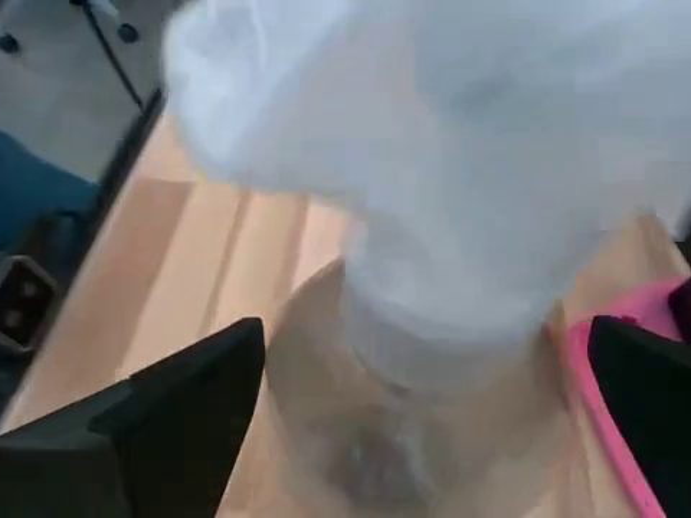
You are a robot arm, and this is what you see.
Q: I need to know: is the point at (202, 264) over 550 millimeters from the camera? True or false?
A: False.
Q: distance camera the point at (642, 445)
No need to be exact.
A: ~8 centimeters.
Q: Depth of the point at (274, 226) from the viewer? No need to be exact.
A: ~34 centimeters.
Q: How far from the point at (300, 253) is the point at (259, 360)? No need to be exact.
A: ~22 centimeters.
